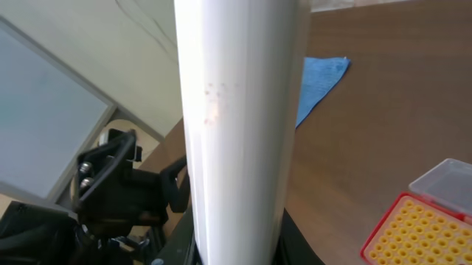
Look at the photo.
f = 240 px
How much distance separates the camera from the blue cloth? Depth: 53.3 centimetres.
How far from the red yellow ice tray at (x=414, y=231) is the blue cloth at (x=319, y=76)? approx 37.7 centimetres
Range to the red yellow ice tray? 22.9 centimetres from the camera.
